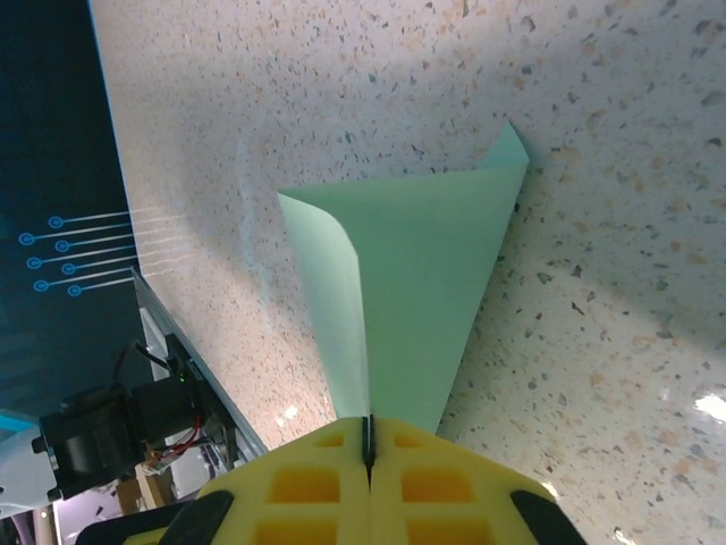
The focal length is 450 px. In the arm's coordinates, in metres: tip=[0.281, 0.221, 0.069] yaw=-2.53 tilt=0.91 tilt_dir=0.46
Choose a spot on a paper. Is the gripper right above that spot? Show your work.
Paper: pixel (397, 252)
Going straight down, the gripper lands at: (541, 349)
Gap right in the image ~ -0.013 m
Gap up in the image ~ 0.035 m
Image right, in the arm's axes = (cos(yaw), sin(yaw)) = (cos(-2.53), sin(-2.53)) = (-0.819, -0.574)
Image up, in the arm's axes = (-sin(yaw), cos(yaw)) = (0.574, -0.819)
Move = gap right * image right + gap up * image up = -0.013 * (-0.819, -0.574) + 0.035 * (0.574, -0.819) = (0.031, -0.021) m
Target = tip + move = (0.281, 0.221) + (0.031, -0.021) = (0.312, 0.200) m
Distance to move = sqrt(0.031**2 + (-0.021)**2) = 0.037 m
Lined up (within 0.02 m)? 0.037 >= 0.02, so no
